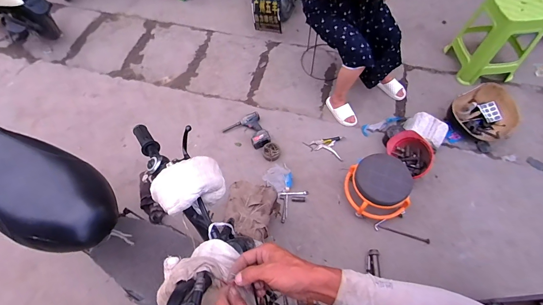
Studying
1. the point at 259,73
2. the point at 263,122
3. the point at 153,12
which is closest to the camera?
the point at 263,122

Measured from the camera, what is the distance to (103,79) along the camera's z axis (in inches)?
84.53

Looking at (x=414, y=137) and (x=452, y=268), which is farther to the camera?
(x=414, y=137)

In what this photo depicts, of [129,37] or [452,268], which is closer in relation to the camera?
[452,268]

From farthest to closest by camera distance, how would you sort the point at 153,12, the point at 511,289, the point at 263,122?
the point at 153,12, the point at 263,122, the point at 511,289

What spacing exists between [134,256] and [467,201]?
162.8 cm

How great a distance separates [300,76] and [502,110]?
1242 mm

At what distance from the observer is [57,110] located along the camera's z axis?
2.03 meters

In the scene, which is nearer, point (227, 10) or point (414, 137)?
point (414, 137)

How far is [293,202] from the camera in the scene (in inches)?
63.23

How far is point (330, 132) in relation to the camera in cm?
185.0

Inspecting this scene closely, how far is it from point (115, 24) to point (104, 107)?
856mm

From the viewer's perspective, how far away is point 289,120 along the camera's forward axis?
1.91 m

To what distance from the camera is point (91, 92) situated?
2083 millimetres

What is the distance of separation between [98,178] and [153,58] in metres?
1.51

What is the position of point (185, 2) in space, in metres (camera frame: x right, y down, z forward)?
(-0.725, -1.255, 2.443)

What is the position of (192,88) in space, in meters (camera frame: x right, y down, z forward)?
(-0.566, -0.459, 2.078)

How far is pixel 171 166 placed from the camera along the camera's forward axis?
623 mm

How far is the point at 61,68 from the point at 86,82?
11.96 inches

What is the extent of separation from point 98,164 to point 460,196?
2.07m

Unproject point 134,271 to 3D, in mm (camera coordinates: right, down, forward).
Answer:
(-515, 449, 1098)

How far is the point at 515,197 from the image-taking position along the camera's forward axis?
1.50m

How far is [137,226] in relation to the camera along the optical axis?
1155 mm
